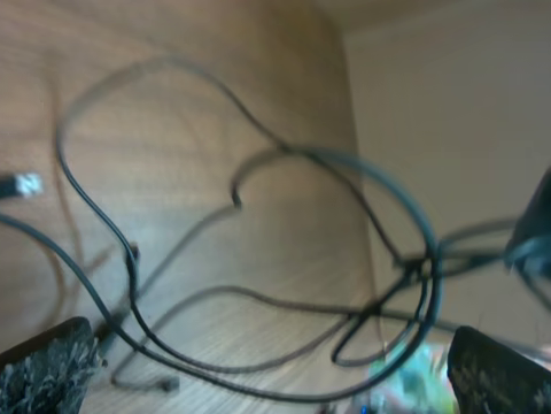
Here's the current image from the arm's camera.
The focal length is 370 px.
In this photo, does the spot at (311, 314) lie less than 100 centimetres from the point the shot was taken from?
yes
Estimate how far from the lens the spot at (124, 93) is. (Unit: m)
0.31 metres
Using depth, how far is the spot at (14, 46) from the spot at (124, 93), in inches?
3 inches
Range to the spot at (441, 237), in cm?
86 centimetres
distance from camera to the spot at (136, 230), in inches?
12 inches
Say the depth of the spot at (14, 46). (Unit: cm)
24 centimetres
